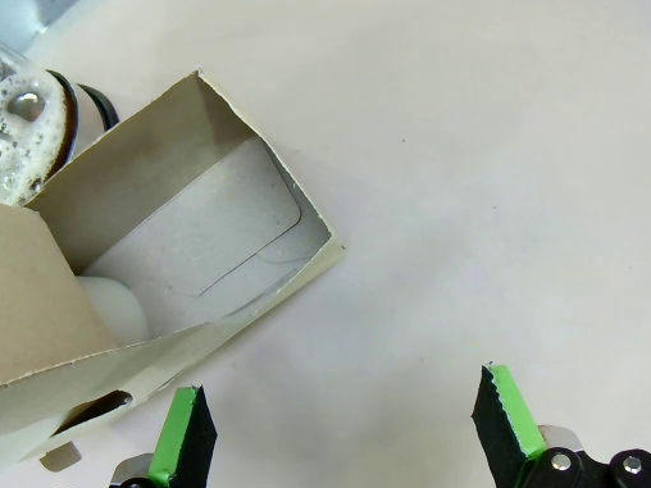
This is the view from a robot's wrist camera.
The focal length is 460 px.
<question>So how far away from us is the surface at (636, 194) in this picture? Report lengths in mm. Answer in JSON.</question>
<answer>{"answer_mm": 223}</answer>
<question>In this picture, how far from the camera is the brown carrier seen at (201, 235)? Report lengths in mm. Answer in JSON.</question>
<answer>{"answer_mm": 253}</answer>
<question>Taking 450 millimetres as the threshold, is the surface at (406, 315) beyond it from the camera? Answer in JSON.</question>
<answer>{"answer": false}</answer>
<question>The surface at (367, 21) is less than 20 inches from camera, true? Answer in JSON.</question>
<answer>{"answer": true}</answer>
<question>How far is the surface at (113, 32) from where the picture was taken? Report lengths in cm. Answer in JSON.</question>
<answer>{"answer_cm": 28.1}</answer>
